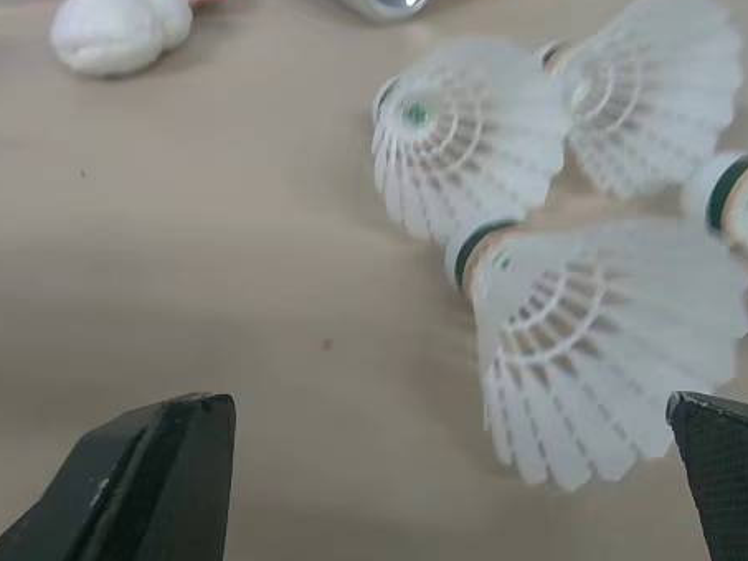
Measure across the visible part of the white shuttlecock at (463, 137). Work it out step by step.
True size ≈ 6.7 cm
Endpoints: (375, 165), (556, 108)
Size in pixels = √((556 − 375)² + (165 − 108)²) = 190 px
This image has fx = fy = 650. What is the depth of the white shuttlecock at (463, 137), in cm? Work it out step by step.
Distance from the camera = focal length × true size ÷ size in pixels = 650 × 6.7 ÷ 190 = 22.9 cm
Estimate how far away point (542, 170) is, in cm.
22.9
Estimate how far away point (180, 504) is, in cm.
7.2
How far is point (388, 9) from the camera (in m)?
0.336
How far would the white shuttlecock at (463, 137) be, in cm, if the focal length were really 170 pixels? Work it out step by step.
Distance from the camera = focal length × true size ÷ size in pixels = 170 × 6.7 ÷ 190 = 6.0 cm
